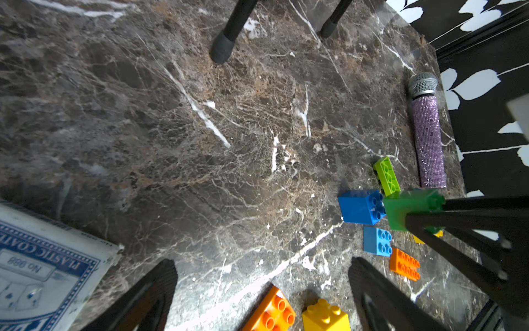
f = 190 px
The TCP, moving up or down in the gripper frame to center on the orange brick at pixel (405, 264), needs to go 182 millimeters down.
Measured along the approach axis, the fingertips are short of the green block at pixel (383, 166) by 205 millimeters.
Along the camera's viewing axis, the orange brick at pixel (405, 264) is 292 millimeters out.
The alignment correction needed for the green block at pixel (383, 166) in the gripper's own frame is 203 millimeters to the right and 57 millimeters down.
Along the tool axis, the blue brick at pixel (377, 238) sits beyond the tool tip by 115 millimeters.
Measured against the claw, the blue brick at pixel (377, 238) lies right.
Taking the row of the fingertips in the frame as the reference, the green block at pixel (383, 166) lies above it.
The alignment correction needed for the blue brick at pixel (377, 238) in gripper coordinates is 159 millimeters to the right and 112 millimeters down.
